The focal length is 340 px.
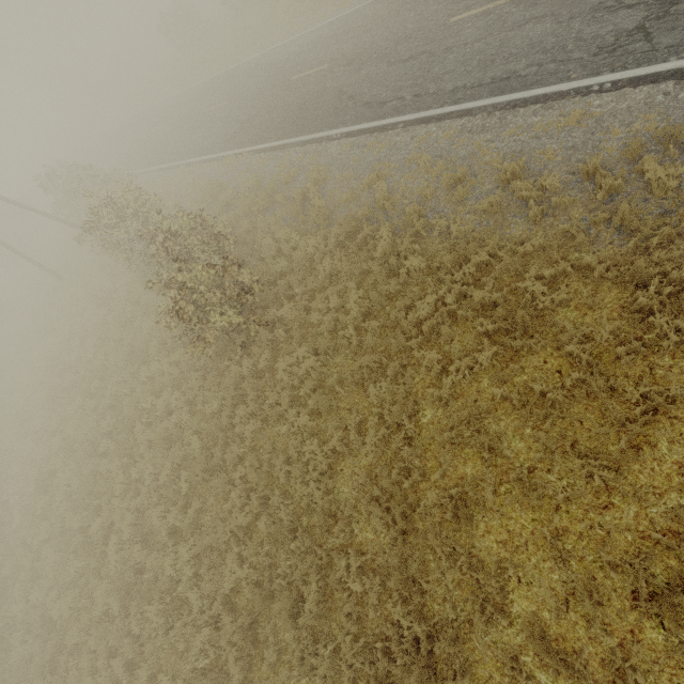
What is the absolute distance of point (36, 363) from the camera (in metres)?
18.6

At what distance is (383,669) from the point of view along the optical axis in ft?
17.3

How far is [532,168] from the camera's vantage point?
7320mm

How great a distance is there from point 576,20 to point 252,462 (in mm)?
12685

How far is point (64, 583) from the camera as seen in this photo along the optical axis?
34.2 feet

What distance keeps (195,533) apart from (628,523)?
8.81 m

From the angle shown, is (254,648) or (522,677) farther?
(254,648)

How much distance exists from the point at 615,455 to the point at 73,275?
26.4m

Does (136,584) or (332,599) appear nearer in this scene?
(332,599)

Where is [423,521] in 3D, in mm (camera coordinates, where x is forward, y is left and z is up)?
(5961, -1425, -3120)

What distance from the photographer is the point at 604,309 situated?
5777 mm

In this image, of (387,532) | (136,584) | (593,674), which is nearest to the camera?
(593,674)

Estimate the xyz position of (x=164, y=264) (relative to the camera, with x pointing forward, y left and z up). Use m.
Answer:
(9.95, 5.18, 2.26)

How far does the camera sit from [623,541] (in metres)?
4.60

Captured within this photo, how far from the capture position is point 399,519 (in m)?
5.68

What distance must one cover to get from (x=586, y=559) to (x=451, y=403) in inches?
113

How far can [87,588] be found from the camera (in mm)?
9727

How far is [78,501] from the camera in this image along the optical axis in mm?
10656

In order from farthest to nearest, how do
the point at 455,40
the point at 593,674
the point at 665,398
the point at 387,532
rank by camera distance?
the point at 455,40, the point at 387,532, the point at 665,398, the point at 593,674

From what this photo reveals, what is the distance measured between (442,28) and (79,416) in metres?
18.7

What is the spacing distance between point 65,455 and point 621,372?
55.7 ft

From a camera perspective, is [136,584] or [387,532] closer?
[387,532]

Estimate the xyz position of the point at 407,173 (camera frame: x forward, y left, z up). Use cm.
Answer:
(906, -174, 446)
